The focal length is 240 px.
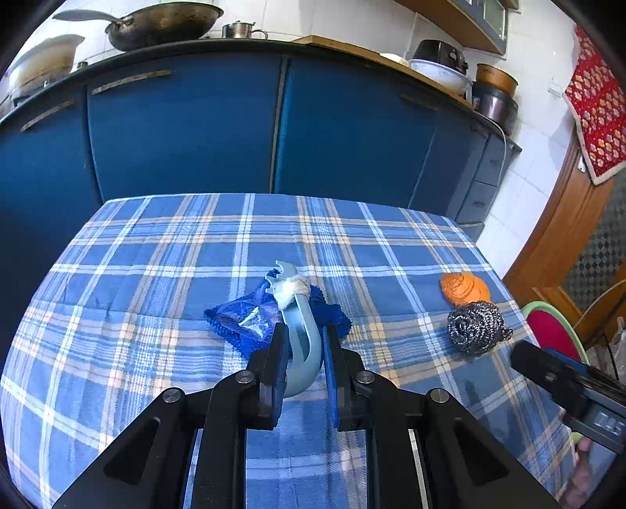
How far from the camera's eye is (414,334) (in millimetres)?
174

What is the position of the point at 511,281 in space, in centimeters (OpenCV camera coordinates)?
(112.1, 8.0, 96.4)

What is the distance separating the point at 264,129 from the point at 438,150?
1.821 feet

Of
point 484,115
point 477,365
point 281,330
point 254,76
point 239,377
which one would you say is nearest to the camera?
point 239,377

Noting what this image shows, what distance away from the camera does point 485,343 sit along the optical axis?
5.46 inches

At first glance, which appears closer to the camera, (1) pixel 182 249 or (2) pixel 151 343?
(2) pixel 151 343

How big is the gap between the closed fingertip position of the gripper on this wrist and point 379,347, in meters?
0.067

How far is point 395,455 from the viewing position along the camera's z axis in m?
0.043

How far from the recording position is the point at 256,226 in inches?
10.10

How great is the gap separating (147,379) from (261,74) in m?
0.476

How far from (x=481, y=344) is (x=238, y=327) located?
6.80 inches

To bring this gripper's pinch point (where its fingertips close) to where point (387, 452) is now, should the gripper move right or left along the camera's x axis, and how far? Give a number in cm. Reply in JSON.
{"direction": "right", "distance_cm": 2.0}

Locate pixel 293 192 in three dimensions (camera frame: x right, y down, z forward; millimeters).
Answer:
(-32, -173, 544)

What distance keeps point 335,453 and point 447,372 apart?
10.4 cm

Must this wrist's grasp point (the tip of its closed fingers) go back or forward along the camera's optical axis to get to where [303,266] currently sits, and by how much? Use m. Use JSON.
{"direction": "forward", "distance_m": 0.088}

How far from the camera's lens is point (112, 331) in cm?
13.6

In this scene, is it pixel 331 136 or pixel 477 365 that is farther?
pixel 331 136

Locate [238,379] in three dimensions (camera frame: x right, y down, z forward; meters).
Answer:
(-0.024, 0.040, 0.077)

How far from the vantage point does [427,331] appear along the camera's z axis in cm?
17.8

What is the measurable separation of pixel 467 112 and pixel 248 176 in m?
0.722

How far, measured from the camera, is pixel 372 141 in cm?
52.2

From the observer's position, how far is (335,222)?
0.923 feet

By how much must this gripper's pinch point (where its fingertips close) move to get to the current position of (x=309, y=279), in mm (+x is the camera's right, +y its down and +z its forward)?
(2, -24, 76)

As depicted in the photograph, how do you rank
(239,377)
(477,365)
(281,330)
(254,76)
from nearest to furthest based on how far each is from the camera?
1. (239,377)
2. (281,330)
3. (477,365)
4. (254,76)

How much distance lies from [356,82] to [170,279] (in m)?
0.510

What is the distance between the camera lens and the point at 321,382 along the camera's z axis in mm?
140
